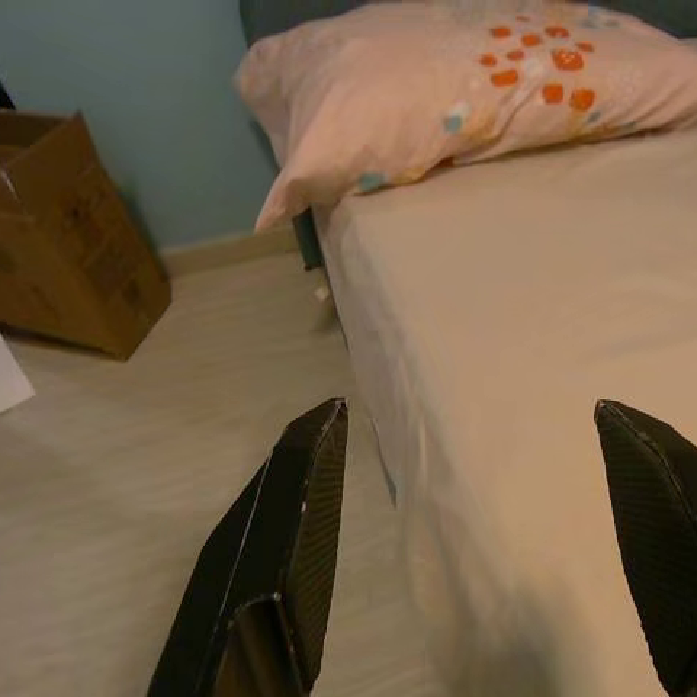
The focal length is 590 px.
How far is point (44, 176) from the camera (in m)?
0.871
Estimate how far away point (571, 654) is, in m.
0.345
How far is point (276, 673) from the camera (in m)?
0.072
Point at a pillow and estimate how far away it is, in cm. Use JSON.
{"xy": [369, 95], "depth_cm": 71.8}
